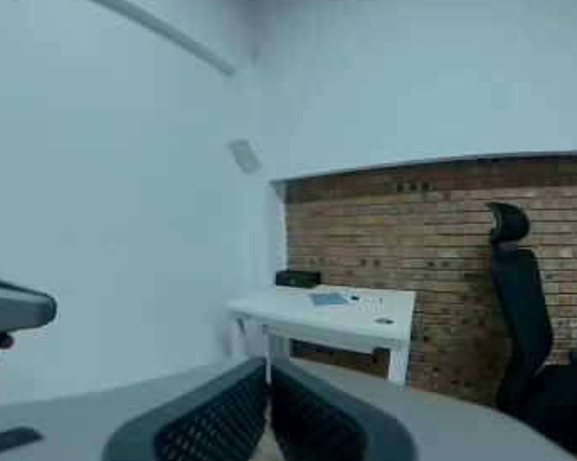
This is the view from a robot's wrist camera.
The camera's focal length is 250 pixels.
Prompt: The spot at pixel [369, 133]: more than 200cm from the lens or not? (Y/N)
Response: N

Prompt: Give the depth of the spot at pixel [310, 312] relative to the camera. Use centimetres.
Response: 102.3cm

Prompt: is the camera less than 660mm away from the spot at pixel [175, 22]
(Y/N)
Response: N

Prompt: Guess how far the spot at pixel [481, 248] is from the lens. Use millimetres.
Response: 1122mm

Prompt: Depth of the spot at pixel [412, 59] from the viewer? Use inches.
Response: 44.8in

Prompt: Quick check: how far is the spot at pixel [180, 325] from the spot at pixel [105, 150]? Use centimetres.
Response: 86.2cm

